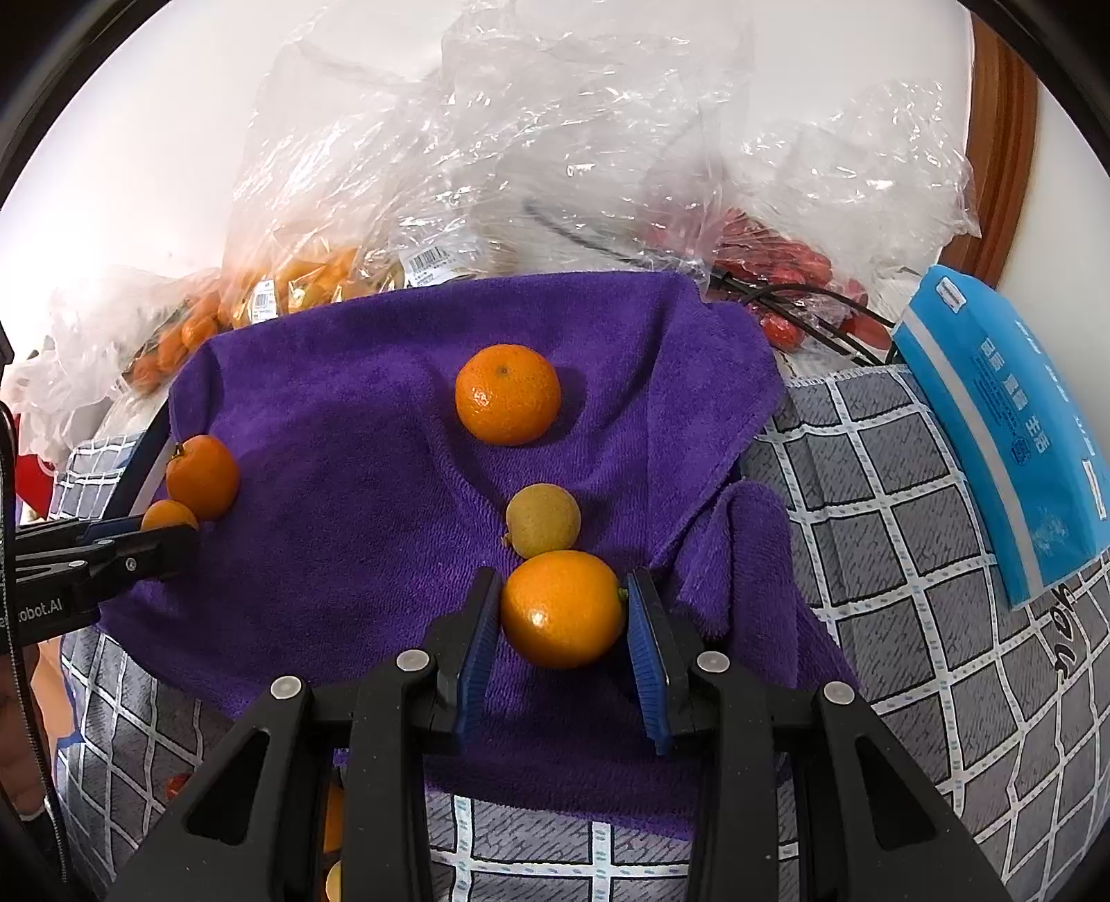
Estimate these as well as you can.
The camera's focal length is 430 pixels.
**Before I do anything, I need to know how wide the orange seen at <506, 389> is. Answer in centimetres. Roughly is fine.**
~4 centimetres.

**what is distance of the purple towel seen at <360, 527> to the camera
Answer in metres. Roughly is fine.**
~0.16 metres.

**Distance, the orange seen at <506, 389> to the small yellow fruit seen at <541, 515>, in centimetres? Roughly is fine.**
~5 centimetres.

